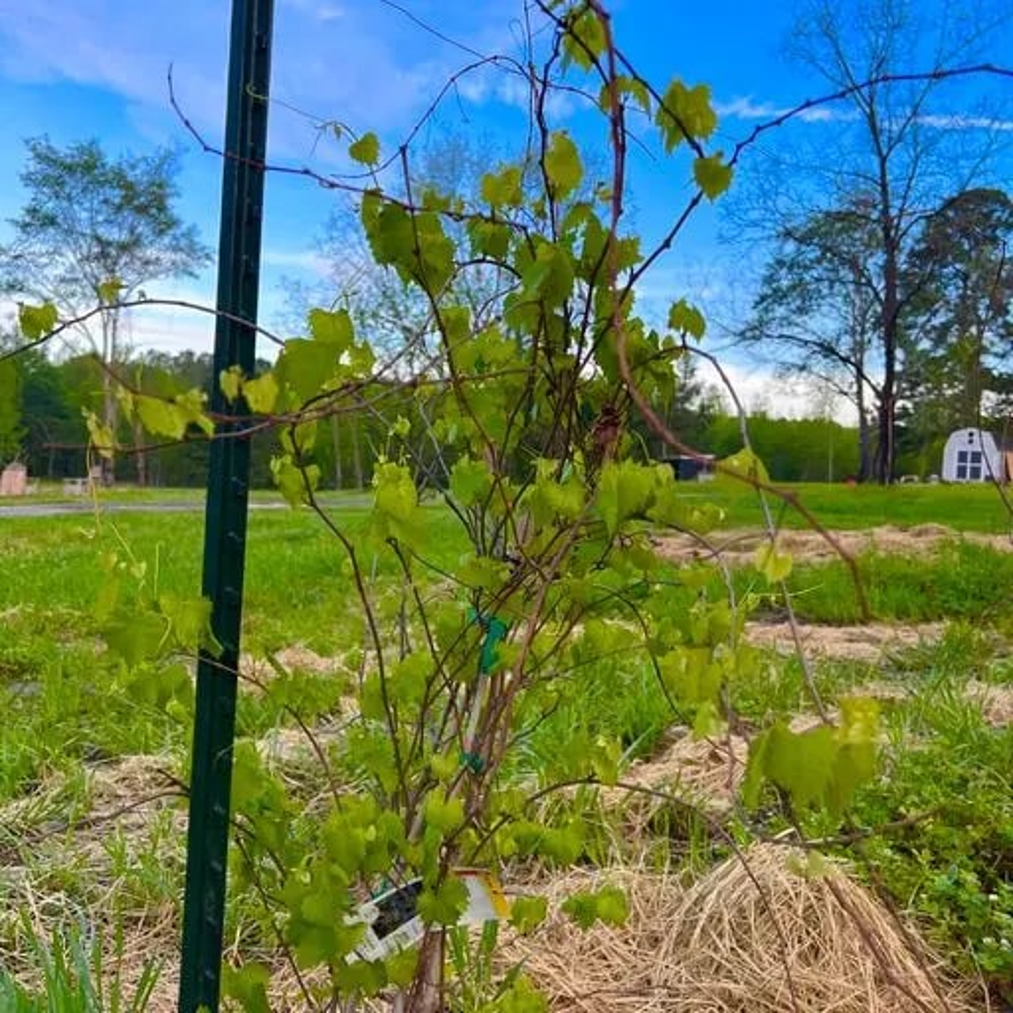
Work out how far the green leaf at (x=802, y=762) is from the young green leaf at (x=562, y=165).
0.65 meters
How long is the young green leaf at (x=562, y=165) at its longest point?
0.06 meters
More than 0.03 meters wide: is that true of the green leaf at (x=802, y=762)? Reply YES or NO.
YES
